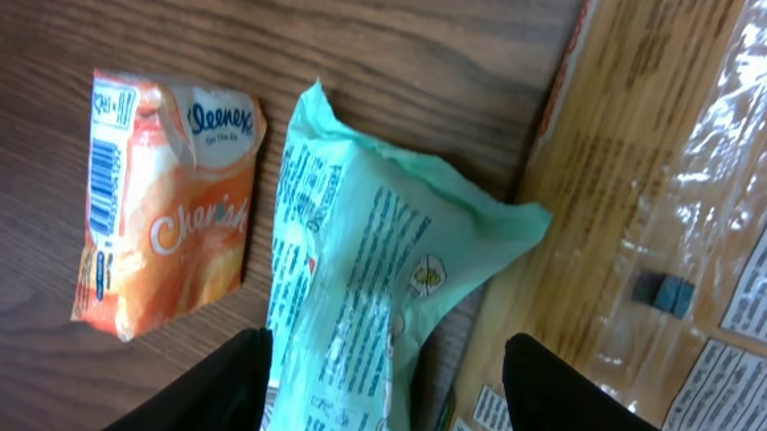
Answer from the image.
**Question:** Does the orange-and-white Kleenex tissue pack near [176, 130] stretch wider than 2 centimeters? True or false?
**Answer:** True

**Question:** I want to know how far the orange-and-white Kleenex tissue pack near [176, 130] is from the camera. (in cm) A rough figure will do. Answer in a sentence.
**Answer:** The distance between the lens and the orange-and-white Kleenex tissue pack near [176, 130] is 12 centimeters.

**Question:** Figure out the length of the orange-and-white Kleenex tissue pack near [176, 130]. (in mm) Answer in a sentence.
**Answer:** From one end to the other, the orange-and-white Kleenex tissue pack near [176, 130] is roughly 73 millimeters.

